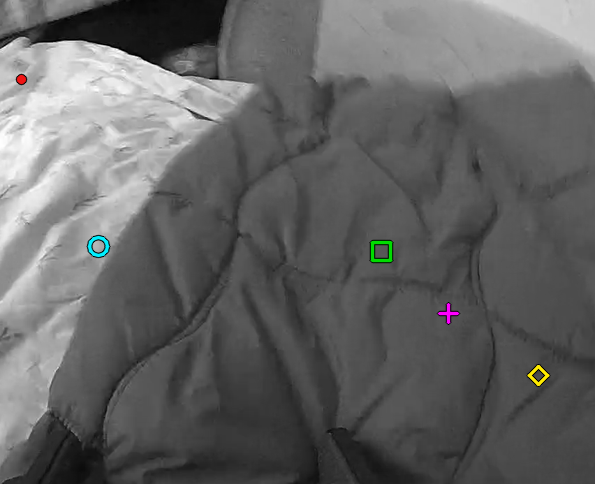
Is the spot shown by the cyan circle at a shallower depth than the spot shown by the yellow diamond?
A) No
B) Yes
A
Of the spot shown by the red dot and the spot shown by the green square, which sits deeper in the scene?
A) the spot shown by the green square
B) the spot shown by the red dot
B
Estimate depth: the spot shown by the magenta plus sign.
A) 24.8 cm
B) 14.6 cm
B
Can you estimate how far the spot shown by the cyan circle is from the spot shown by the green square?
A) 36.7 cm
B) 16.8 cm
B
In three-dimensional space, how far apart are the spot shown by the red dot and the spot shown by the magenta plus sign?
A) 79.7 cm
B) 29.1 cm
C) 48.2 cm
C
